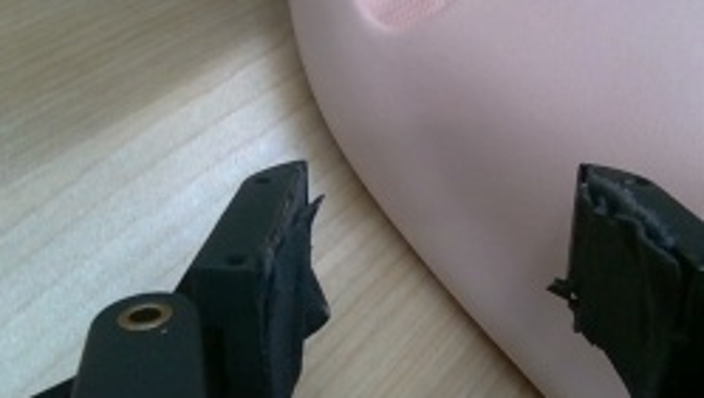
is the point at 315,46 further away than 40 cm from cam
No
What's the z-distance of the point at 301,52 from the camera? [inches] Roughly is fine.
Approx. 6 in
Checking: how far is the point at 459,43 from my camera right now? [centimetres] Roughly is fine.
Approx. 13 cm
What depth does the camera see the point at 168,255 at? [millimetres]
Approx. 149 mm
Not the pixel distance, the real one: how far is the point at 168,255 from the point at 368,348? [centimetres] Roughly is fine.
Approx. 5 cm
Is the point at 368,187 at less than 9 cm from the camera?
No
